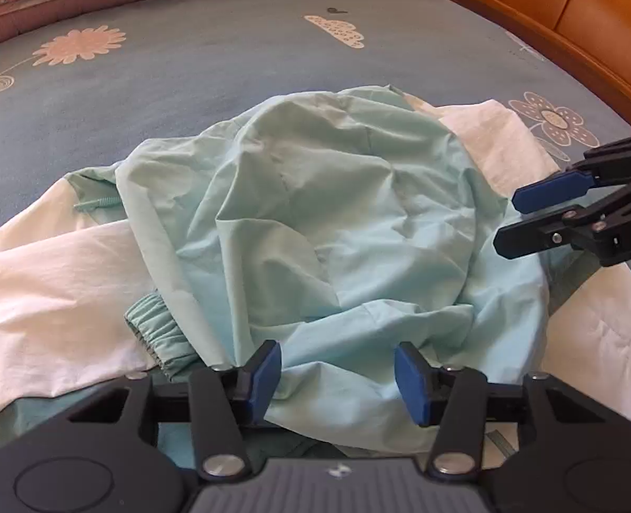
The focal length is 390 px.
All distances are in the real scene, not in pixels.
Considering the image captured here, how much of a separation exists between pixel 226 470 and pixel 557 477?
5.6 cm

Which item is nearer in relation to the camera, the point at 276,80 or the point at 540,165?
the point at 540,165

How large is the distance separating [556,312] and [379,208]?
0.166 metres

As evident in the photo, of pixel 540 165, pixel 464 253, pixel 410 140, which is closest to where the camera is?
pixel 464 253

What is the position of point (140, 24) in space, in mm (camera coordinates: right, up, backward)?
(-281, 363, -494)

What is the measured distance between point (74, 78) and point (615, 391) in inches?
24.92

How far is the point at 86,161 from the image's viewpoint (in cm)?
29.6

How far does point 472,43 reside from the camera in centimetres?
62.9

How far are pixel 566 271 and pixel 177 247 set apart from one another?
0.935 feet

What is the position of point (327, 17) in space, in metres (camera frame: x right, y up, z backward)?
(0.014, 0.402, -0.572)

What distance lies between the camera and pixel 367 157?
262 millimetres

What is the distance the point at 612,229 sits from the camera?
13.3 cm

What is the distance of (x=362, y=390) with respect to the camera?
153 millimetres

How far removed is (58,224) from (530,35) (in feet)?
3.170

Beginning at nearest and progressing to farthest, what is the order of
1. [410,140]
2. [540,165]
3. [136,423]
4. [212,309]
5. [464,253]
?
[136,423], [212,309], [464,253], [410,140], [540,165]

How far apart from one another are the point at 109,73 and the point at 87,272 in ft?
1.036

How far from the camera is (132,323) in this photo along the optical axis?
0.192 m

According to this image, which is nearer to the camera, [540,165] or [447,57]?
[540,165]

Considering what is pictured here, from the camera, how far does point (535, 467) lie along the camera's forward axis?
5.1 centimetres

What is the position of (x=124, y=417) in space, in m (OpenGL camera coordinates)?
(-0.040, -0.033, -0.069)

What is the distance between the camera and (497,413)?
0.084 meters

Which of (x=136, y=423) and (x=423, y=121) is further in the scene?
(x=423, y=121)

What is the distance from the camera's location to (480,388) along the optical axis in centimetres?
8.4
